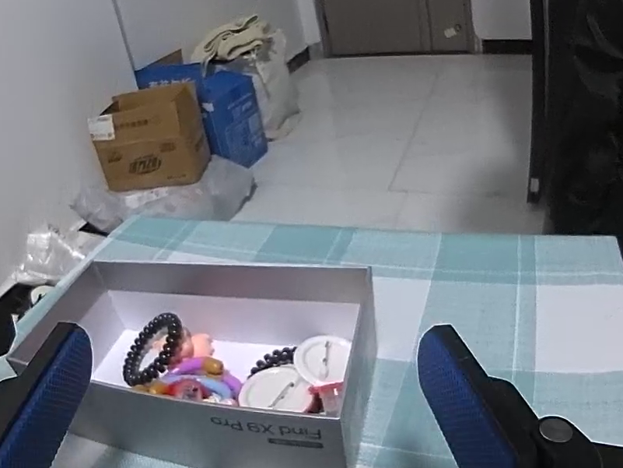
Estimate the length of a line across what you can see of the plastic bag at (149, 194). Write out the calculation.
Physical span ≈ 49.5 cm
Opposite edges: (73, 202), (253, 185)
Span in the image = √((253 − 73)² + (202 − 185)²) = 181 px
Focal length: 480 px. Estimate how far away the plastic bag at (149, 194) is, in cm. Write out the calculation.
Distance = focal length × physical span / span in the image = 480 × 49.5 / 181 = 131.3 cm
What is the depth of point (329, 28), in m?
2.486
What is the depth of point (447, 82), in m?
1.883
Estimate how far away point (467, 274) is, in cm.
30.2
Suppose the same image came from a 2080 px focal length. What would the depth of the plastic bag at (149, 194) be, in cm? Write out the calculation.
Distance = focal length × physical span / span in the image = 2080 × 49.5 / 181 = 568.8 cm
